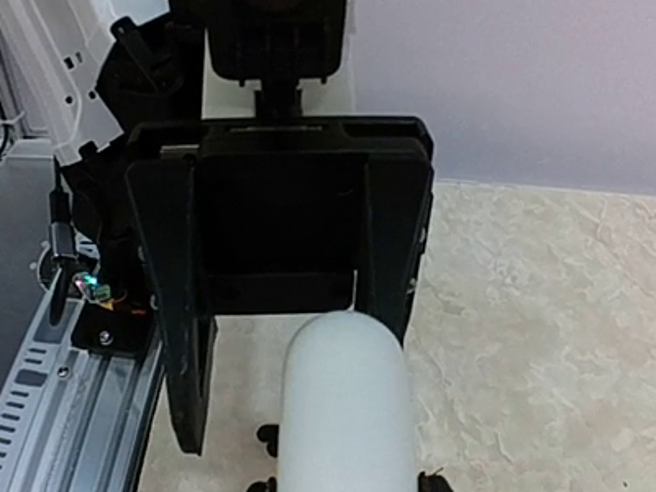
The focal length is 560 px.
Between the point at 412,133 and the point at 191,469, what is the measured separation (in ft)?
0.99

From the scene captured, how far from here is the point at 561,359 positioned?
443mm

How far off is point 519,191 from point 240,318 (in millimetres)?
338

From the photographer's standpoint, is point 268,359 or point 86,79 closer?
point 86,79

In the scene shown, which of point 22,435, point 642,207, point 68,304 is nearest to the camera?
point 22,435

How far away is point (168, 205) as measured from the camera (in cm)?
15.0

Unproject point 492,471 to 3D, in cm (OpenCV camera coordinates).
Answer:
(11.9, 16.6, 37.5)

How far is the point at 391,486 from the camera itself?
79 mm

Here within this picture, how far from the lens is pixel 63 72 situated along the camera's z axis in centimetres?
34.4

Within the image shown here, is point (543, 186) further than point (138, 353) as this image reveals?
Yes

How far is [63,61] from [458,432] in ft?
1.28

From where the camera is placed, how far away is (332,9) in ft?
0.42

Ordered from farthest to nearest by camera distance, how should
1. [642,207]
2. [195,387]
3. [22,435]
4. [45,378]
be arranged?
[642,207] > [45,378] > [22,435] > [195,387]

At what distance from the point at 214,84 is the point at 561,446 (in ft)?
1.21

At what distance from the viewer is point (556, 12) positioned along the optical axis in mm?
510

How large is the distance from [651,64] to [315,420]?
628mm

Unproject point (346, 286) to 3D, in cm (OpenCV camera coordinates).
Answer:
(0.7, 1.4, 19.6)

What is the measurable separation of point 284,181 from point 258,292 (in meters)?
0.04

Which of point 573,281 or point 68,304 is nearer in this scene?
point 68,304

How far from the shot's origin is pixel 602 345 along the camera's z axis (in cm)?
45.3

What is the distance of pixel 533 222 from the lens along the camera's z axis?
56.4 centimetres

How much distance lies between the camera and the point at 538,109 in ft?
1.95

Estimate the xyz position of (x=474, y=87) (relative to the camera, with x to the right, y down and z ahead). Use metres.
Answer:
(0.161, -0.173, 0.584)
